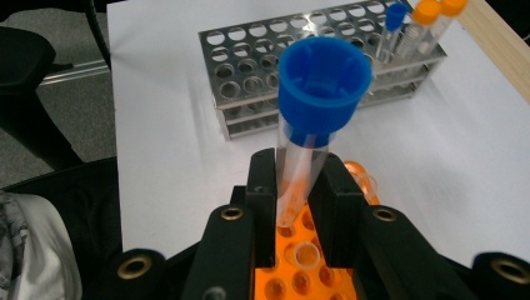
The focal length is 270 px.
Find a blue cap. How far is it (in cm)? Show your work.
Location: (324, 65)
Edge pixels: (324, 38), (324, 145)
Apparent span = 145 - 38 = 107 px
Physical span ≈ 2.2 cm
Depth = focal length * physical span / apparent span = 270 * 2.2 / 107 = 5.6 cm
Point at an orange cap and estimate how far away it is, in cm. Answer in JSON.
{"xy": [420, 15], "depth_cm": 23.2}
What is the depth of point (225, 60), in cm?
27.6
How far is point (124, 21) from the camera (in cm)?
40.4
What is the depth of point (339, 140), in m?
0.320
